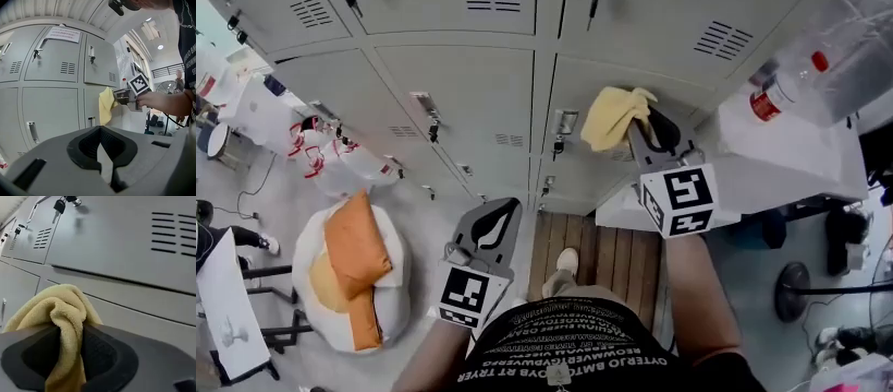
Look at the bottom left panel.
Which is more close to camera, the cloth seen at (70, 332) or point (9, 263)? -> The cloth seen at (70, 332) is the nearer one.
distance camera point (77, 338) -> Its depth is about 4 inches.
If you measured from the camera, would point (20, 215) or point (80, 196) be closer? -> Closer: point (80, 196)
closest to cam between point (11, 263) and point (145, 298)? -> Should be point (145, 298).
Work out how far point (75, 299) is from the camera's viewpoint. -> Estimated at 4 inches.
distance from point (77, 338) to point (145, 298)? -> I'd say 3 inches.
